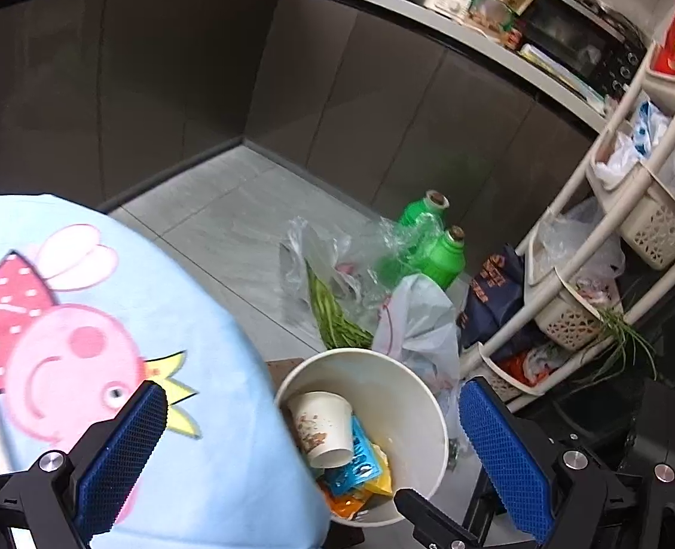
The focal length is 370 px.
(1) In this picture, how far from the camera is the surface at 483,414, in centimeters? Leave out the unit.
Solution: 9.6
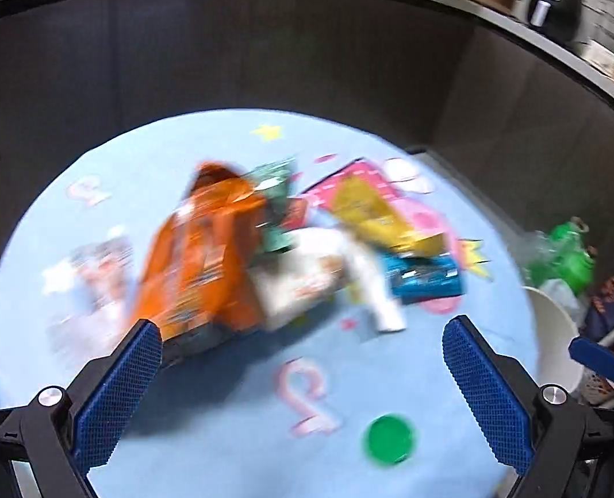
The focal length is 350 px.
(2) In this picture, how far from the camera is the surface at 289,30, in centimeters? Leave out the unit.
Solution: 80.5
